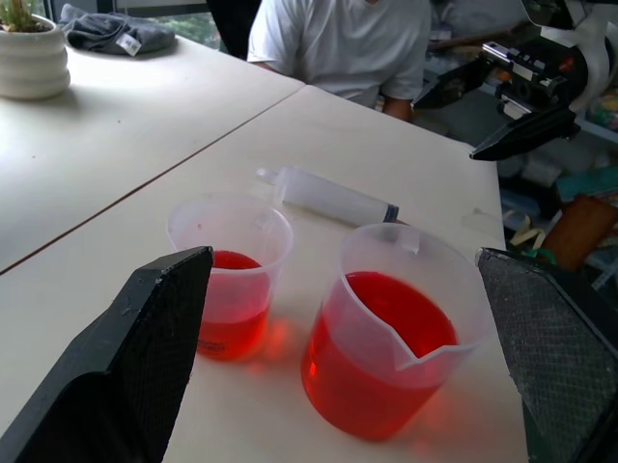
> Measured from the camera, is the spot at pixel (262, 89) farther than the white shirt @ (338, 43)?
No
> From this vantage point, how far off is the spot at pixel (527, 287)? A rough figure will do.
8 centimetres
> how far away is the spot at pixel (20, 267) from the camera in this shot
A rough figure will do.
27 centimetres
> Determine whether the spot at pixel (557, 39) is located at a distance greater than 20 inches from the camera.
No
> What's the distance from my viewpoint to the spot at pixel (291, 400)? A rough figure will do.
24 centimetres
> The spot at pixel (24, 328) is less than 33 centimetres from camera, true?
Yes
